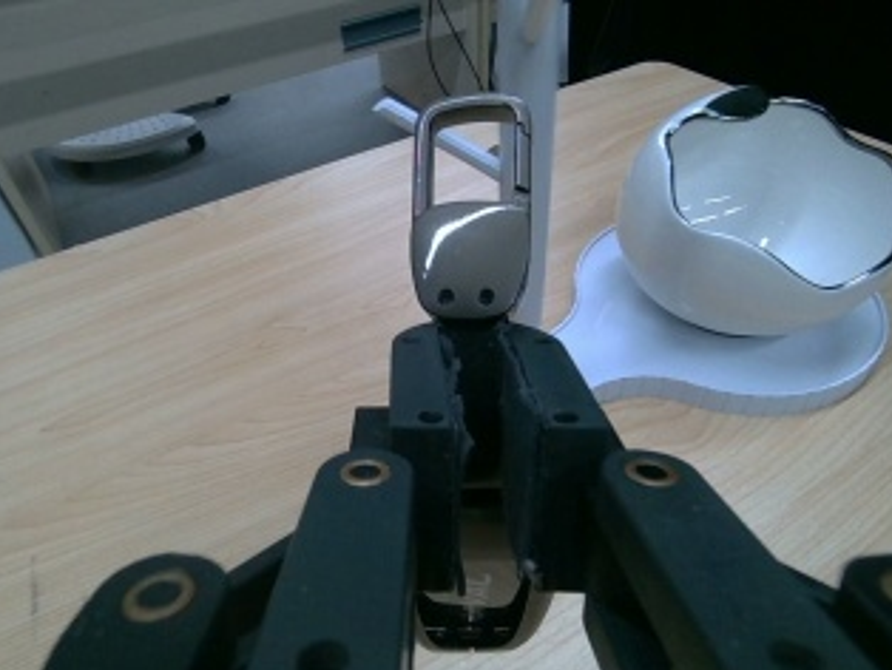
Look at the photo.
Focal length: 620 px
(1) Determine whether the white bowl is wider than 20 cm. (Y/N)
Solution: N.
